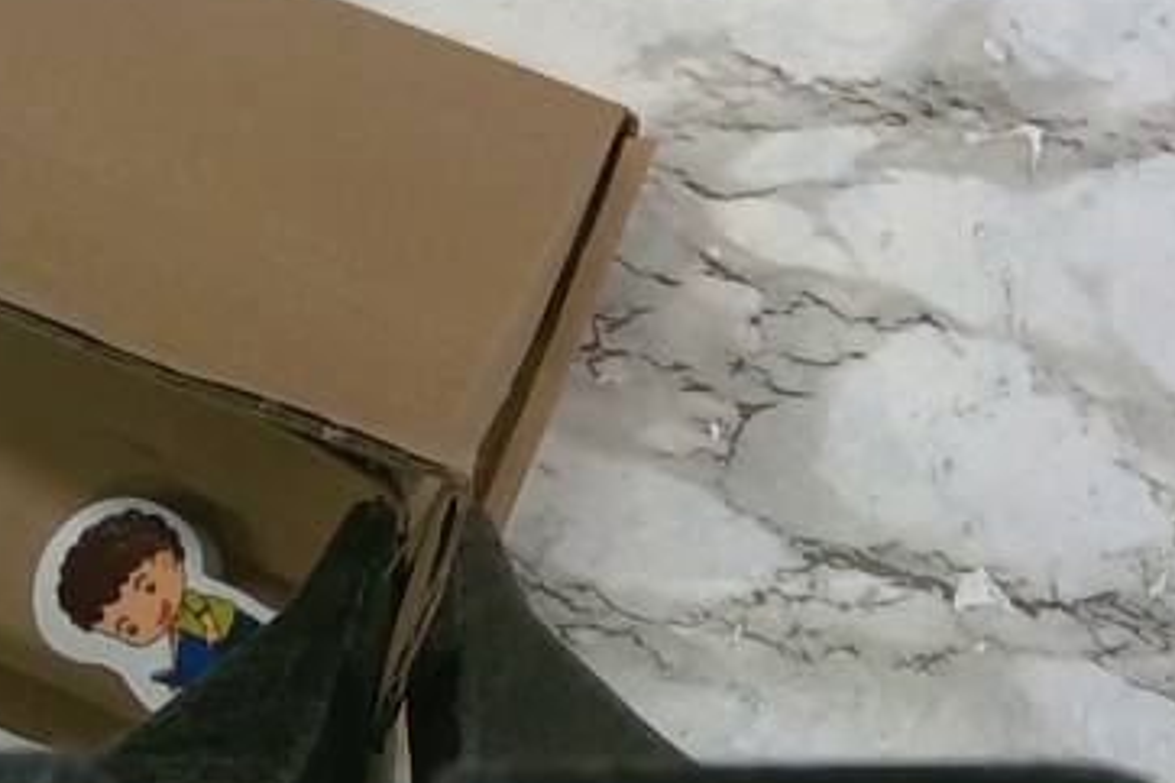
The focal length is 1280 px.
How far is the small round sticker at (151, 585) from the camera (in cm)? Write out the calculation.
Physical span ≈ 3.0 cm
Opposite edges: (72, 655), (203, 540)
Span in pixels = √((203 - 72)² + (655 - 540)²) = 174 px
Distance from the camera = focal length · physical span / span in pixels = 1280 · 3.0 / 174 = 22.1 cm
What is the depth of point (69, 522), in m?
0.23
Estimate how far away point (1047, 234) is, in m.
0.25
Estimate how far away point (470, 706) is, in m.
0.09
